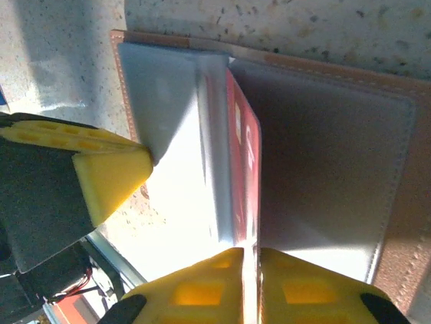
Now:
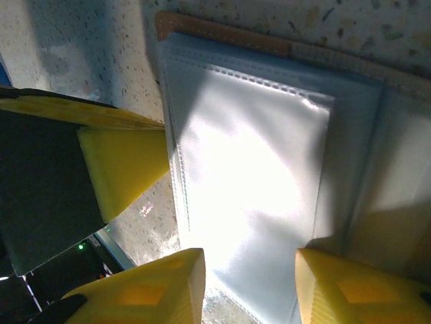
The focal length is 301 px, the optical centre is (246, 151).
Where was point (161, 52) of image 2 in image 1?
[122, 51]
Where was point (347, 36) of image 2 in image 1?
[229, 33]
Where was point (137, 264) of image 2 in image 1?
[119, 249]
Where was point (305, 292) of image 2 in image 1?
moved
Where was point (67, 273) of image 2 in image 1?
[54, 267]
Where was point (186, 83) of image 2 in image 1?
[139, 71]
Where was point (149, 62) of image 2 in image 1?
[118, 62]
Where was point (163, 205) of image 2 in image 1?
hidden
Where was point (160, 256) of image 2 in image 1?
[137, 234]
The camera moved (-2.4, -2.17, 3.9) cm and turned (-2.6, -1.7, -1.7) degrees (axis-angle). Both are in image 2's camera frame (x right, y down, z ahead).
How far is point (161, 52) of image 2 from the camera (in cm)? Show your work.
Match in image 1: (122, 51)
Lens distortion: small
With the camera's turn undone = (122, 51) rotated by (2.6, 1.7, 1.7) degrees = (134, 33)
Disparity in x = 134 - 161 = -27 px
Pixels from centre = 134 - 246 = -112 px
Depth = (focal length * move right - pixels from centre * move ahead) / disparity = (301 * (-2.4) - (-112) * 3.9) / (-27) = (-722.4 - (-436.8)) / (-27) = -285.6 / (-27) = 10.6 cm
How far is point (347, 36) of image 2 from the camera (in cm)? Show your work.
Match in image 1: (229, 33)
Lens distortion: small
With the camera's turn undone = (229, 33) rotated by (2.6, 1.7, 1.7) degrees = (241, 17)
Disparity in x = 241 - 347 = -106 px
Pixels from centre = 241 - 246 = -5 px
Depth = (focal length * move right - pixels from centre * move ahead) / disparity = (301 * (-2.4) - (-5) * 3.9) / (-106) = (-722.4 - (-19.5)) / (-106) = -702.9 / (-106) = 6.6 cm
